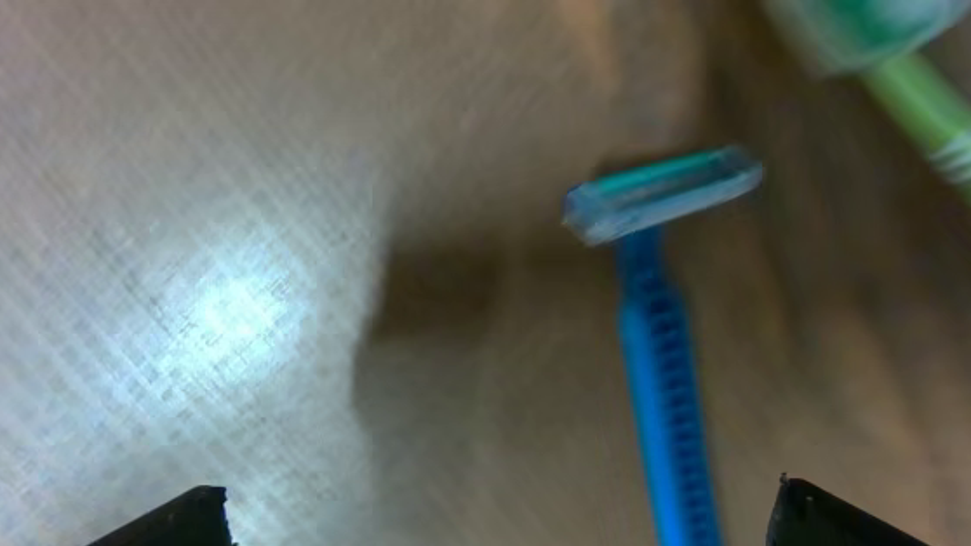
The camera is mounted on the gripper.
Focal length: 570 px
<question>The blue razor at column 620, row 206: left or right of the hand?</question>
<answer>The answer is right.</answer>
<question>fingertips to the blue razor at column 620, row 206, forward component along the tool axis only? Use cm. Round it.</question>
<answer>4 cm along the approach axis.</answer>
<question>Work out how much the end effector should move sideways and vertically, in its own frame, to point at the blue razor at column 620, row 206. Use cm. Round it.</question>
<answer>Shift 3 cm right and 4 cm up.</answer>
